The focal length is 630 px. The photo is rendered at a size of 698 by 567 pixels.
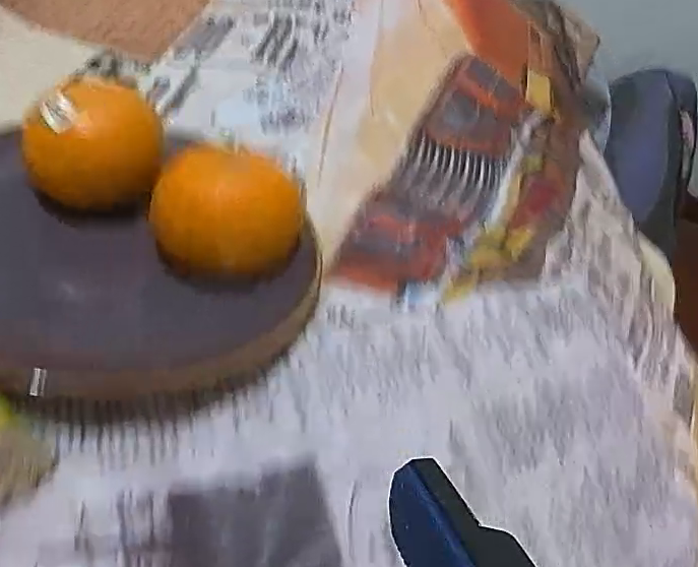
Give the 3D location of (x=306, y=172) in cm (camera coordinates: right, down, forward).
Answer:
(-2.2, -5.9, 33.1)

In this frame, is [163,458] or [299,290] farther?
[299,290]

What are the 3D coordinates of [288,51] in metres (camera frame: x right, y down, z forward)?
(-0.036, -0.158, 0.408)

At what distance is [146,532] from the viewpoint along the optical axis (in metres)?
0.182

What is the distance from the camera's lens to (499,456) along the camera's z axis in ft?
0.773

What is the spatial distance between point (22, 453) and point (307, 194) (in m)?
0.196

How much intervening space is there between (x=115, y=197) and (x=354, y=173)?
0.130 m

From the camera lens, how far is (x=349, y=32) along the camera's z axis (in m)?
0.428

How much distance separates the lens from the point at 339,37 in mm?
423

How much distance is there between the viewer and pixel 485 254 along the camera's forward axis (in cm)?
31.7

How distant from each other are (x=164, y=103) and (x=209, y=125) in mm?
39

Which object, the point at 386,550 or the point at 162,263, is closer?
the point at 386,550

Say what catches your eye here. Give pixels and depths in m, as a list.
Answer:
- flat round plate (40,303): 0.229 m

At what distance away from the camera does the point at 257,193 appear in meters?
0.251

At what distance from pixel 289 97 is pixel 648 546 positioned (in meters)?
0.315

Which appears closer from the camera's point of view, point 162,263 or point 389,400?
point 389,400

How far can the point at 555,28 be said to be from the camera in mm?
531

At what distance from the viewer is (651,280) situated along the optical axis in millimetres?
362
